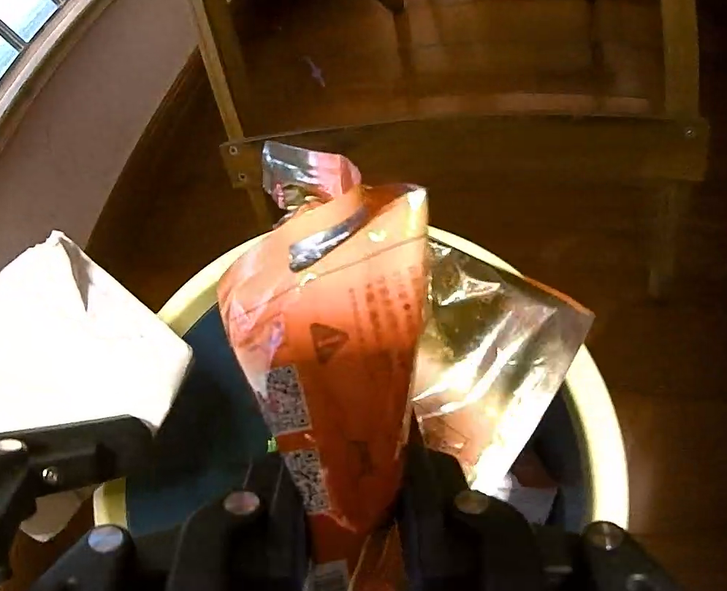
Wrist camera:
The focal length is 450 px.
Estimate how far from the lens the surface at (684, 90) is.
22.5 centimetres
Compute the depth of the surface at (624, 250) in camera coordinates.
36.9 centimetres
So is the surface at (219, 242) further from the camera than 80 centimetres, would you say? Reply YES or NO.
NO
